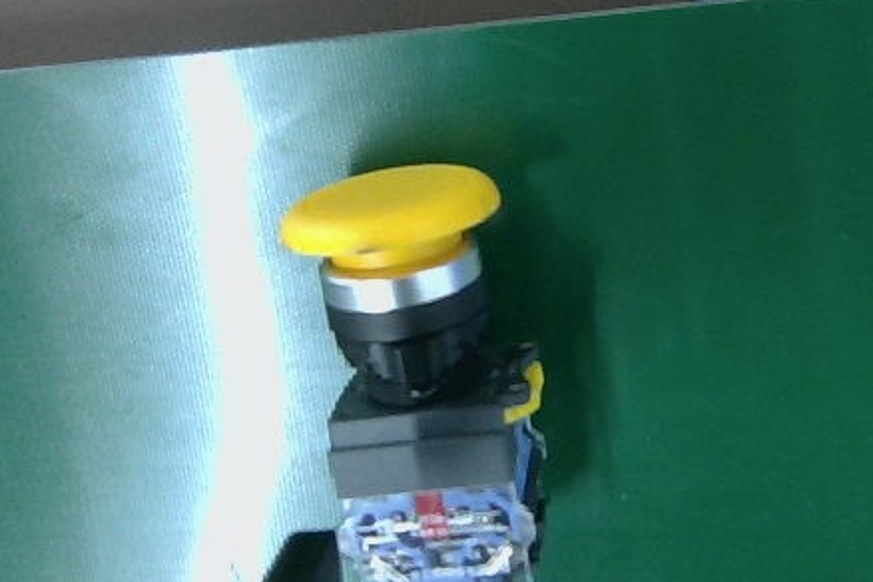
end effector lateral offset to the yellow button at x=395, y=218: 38 millimetres to the left.
